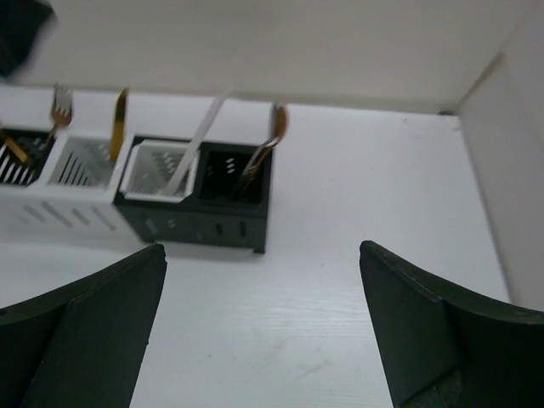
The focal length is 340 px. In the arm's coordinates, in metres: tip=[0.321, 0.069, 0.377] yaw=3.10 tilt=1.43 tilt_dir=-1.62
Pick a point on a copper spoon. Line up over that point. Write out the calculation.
Copper spoon: pixel (276, 127)
Going straight down, the gripper lands at: (260, 358)
Error right in the image: about 0.016 m
Error up in the image: about 0.228 m
Image right, in the arm's axes = (cos(yaw), sin(yaw)) = (cos(3.10), sin(3.10)) = (-0.999, 0.042)
Image up, in the arm's axes = (-sin(yaw), cos(yaw)) = (-0.042, -0.999)
Move = error right * image right + error up * image up = 0.016 * (-0.999, 0.042) + 0.228 * (-0.042, -0.999) = (-0.026, -0.227) m
New position = tip + move = (0.321, 0.069) + (-0.026, -0.227) = (0.295, -0.158) m
Distance to move = sqrt((-0.026)^2 + (-0.227)^2) = 0.228 m
Lined up before moving (within 0.02 m)? 0.228 >= 0.02, so no
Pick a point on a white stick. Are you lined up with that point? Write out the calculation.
White stick: pixel (199, 140)
Going straight down, the gripper lands at: (260, 358)
Error right in the image: about -0.078 m
Error up in the image: about 0.225 m
Image right, in the arm's axes = (cos(yaw), sin(yaw)) = (cos(3.10), sin(3.10)) = (-0.999, 0.042)
Image up, in the arm's axes = (-sin(yaw), cos(yaw)) = (-0.042, -0.999)
Move = error right * image right + error up * image up = -0.078 * (-0.999, 0.042) + 0.225 * (-0.042, -0.999) = (0.068, -0.228) m
New position = tip + move = (0.321, 0.069) + (0.068, -0.228) = (0.389, -0.159) m
Distance to move = sqrt(0.068^2 + (-0.228)^2) = 0.238 m
Lined up (within 0.02 m)? 0.238 >= 0.02, so no
